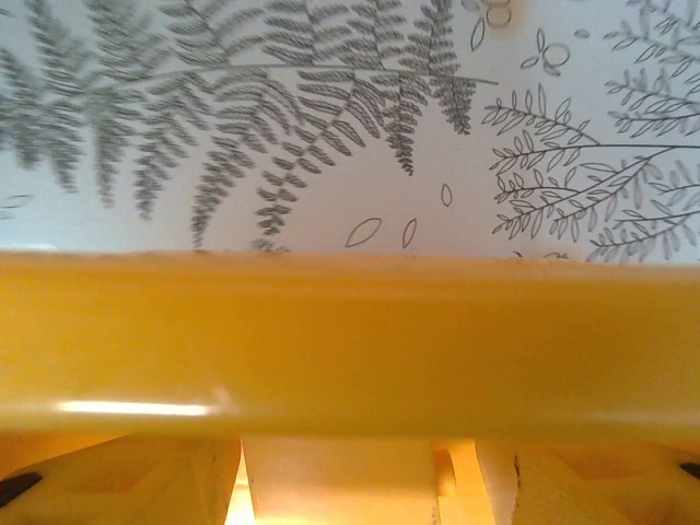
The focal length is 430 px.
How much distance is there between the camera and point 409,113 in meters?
0.123

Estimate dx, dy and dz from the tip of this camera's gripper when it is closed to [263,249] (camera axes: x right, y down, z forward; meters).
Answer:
(-0.028, -0.039, 0.036)

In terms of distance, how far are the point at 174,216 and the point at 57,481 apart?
3.15 inches

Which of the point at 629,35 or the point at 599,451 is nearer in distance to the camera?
the point at 599,451

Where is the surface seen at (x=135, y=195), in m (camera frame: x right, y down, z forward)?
(-0.067, -0.020, 0.130)

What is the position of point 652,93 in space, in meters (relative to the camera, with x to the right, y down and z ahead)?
(0.084, -0.047, 0.118)

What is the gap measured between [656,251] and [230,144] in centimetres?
12.9

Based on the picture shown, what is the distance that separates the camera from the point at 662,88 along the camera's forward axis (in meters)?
0.118

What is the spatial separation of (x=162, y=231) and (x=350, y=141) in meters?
0.063

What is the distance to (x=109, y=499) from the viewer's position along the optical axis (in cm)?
6.1

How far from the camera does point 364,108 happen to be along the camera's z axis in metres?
0.123

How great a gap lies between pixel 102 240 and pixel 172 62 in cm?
5.8

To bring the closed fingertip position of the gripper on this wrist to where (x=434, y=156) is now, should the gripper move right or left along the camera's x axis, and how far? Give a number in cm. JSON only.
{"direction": "right", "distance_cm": 2.2}

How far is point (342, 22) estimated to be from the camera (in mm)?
121

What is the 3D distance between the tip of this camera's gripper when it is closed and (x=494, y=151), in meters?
0.083

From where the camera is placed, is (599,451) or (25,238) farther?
(25,238)

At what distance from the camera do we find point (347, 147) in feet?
0.409

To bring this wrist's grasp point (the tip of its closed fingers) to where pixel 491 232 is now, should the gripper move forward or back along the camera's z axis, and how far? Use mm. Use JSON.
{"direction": "forward", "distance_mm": 31}

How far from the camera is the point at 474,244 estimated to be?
0.125 metres

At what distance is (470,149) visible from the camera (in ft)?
0.402

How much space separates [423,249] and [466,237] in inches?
0.51

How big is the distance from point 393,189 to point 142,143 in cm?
7.7

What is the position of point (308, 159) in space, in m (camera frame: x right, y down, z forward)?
(-0.013, -0.030, 0.126)

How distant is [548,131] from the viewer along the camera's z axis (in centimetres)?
12.1

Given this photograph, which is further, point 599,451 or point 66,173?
point 66,173
